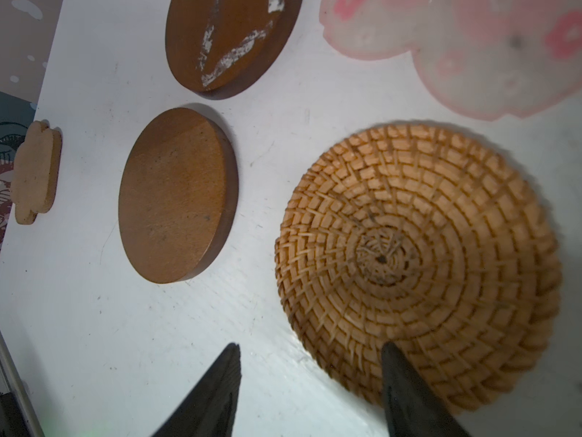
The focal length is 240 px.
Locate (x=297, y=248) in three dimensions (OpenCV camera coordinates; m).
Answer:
(0.003, 0.014, 0.119)

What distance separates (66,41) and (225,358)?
40.9 cm

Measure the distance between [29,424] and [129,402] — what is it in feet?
0.571

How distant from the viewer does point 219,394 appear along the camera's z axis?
76 mm

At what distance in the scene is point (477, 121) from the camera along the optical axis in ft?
0.288

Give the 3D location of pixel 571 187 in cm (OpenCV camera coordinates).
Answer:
(9.3, -1.0, 7.3)

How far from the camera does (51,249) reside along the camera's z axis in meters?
0.283

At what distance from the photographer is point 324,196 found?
0.114 m

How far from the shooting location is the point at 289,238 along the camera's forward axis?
122 millimetres

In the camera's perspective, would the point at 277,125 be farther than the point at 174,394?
No

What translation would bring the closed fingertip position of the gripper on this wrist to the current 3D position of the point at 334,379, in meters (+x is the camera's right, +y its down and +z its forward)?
(0.012, 0.016, 0.010)

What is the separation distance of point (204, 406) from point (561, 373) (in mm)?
109

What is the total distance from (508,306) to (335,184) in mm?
75

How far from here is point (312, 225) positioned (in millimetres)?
116

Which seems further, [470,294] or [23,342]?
[23,342]

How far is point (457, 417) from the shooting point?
86 mm

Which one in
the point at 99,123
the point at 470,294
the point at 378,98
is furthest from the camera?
the point at 99,123

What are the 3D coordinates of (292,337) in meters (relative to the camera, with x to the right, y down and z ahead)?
(0.001, 0.055, 0.123)

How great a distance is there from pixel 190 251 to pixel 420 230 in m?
0.126

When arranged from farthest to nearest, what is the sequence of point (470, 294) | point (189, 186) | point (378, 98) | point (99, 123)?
1. point (99, 123)
2. point (189, 186)
3. point (378, 98)
4. point (470, 294)

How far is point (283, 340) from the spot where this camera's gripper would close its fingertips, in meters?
0.034

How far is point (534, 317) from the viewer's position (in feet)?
0.241

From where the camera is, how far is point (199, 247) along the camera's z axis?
0.148 meters

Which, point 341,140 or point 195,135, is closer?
point 341,140

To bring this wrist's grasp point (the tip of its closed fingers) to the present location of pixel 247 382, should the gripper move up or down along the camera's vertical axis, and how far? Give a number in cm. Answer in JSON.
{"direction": "down", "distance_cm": 3.4}

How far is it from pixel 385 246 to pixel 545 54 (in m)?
0.084

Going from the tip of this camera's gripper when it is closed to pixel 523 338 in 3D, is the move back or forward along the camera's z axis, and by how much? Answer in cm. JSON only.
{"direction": "back", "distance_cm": 2.0}
